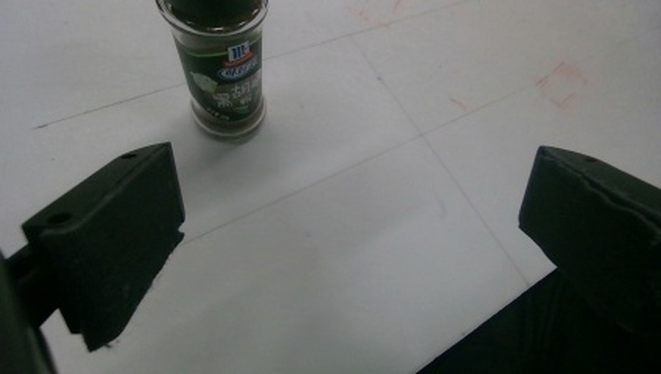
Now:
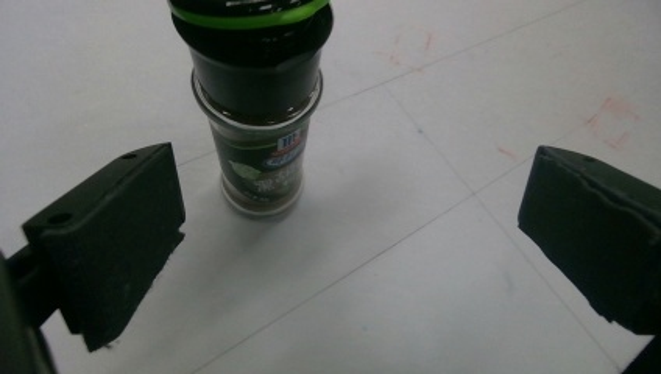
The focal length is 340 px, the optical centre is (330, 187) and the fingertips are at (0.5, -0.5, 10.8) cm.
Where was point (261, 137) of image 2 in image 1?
[213, 44]
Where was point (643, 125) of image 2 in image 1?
[590, 89]
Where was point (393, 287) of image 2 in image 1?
[338, 204]
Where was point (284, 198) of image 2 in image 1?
[244, 120]
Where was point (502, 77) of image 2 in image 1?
[464, 37]
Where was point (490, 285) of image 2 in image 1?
[426, 211]
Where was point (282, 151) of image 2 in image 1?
[234, 63]
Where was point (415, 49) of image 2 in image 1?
[384, 6]
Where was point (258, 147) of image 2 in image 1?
[211, 54]
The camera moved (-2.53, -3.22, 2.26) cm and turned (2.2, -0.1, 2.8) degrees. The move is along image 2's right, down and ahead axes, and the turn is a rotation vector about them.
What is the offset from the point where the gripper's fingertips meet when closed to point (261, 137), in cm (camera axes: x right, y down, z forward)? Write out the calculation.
In image 1: (213, 44)
Lens distortion: small
Corrected for the turn = (213, 44) rotated by (-2.2, 0.1, -2.8) degrees = (209, 65)
Parallax in y = 65 - 137 = -72 px
Pixels from centre = 65 - 187 = -122 px
Depth = (focal length * move down - pixels from centre * move ahead) / parallax = (340 * (-3.22) - (-122) * 2.26) / (-72) = (-1094.8 - (-275.72)) / (-72) = -819.08 / (-72) = 11.4 cm
Right of the camera = (x - centre x) * depth / focal length = (261 - 330) * 11.4 / 340 = -2.3 cm
Down from the camera = (y - centre y) * depth / focal length = (137 - 187) * 11.4 / 340 = -1.7 cm
Offset = (right, down, depth) - fingertips = (-2.3, -1.7, 11.4) - (0.5, -0.5, 10.8) = (-2.8, -1.2, 0.6) cm
Between the fingers? maybe
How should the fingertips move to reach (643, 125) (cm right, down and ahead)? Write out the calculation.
In image 1: (590, 89)
Lens distortion: small
Corrected for the turn = (590, 89) rotated by (-2.2, 0.1, -2.8) degrees = (583, 90)
Parallax in x = 583 - 643 = -60 px
Pixels from centre = 583 - 330 = 253 px
Depth = (focal length * move right - pixels from centre * move ahead) / parallax = (340 * (-2.53) - 253 * 2.26) / (-60) = (-860.2 - 571.78) / (-60) = -1431.98 / (-60) = 23.9 cm
Right of the camera ~ 22.2 cm
Down from the camera ~ -4.4 cm
Offset = (right, down, depth) - fingertips = (22.2, -4.4, 23.9) - (0.5, -0.5, 10.8) = (21.7, -3.9, 13.1) cm
Between the fingers? no
